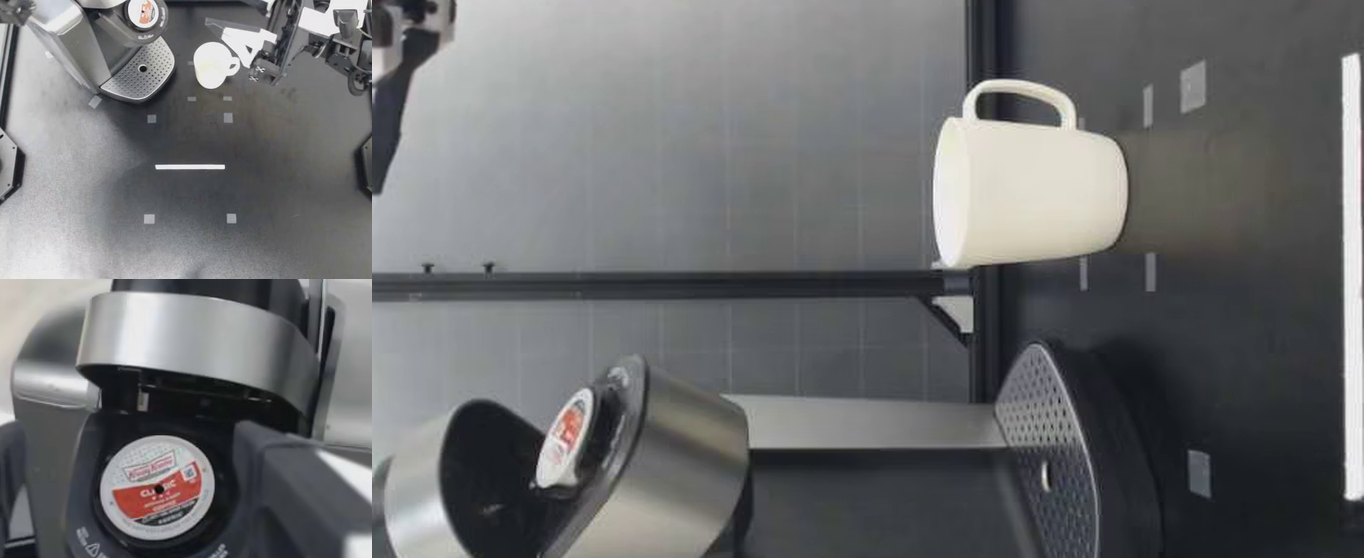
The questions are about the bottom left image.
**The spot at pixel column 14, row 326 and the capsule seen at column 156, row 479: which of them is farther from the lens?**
The spot at pixel column 14, row 326.

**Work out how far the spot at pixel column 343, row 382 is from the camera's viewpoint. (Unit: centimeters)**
About 35.8 cm.

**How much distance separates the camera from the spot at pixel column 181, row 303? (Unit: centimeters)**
About 28.1 cm.

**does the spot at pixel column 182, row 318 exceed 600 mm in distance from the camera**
No.

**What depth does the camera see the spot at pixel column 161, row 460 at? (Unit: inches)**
About 12.0 in.

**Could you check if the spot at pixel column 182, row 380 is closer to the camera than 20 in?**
Yes.

